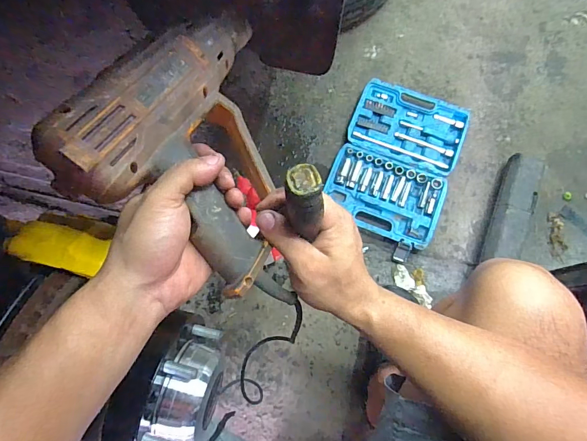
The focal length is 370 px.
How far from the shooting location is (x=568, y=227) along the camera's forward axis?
87.9 cm

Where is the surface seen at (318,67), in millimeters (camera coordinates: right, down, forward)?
(34, -205, 497)

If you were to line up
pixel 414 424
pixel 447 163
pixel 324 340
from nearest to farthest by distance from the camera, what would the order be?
1. pixel 414 424
2. pixel 324 340
3. pixel 447 163

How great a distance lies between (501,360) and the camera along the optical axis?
0.314 metres

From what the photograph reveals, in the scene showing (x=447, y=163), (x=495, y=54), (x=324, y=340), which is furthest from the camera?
(x=495, y=54)

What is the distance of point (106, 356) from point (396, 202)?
744 millimetres

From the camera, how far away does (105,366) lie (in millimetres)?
260

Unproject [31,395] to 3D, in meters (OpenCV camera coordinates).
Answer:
(-0.164, 0.109, 0.231)

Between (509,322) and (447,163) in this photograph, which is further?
(447,163)

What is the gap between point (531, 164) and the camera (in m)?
0.855

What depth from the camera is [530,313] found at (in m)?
0.359

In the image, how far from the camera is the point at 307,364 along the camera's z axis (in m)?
0.816

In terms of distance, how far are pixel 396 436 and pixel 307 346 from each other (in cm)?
38.0

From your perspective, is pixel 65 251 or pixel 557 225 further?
pixel 557 225

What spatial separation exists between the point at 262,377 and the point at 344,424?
197 millimetres

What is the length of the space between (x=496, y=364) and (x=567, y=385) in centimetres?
5.2

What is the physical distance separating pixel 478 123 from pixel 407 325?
2.669 ft

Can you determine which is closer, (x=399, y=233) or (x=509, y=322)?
(x=509, y=322)

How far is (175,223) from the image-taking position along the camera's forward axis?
0.263 meters

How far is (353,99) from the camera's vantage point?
3.210 feet

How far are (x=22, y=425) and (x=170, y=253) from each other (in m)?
0.133

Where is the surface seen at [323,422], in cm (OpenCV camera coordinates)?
(6.3, 43.0, 78.8)

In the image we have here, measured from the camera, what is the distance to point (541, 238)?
86.3cm
